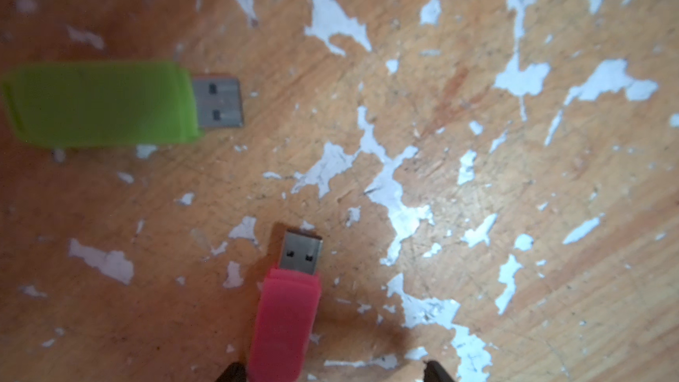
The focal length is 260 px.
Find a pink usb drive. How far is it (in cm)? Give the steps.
Location: (283, 321)
Edges: (258, 304), (314, 318)
Size in pixels = √((314 − 258)² + (318 − 304)²) = 58 px
True size ≈ 1.8 cm
Depth = focal length × true size / size in pixels = 260 × 1.8 / 58 = 8.1 cm
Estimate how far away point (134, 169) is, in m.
0.07
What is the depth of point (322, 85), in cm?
7.5
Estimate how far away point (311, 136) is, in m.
0.08
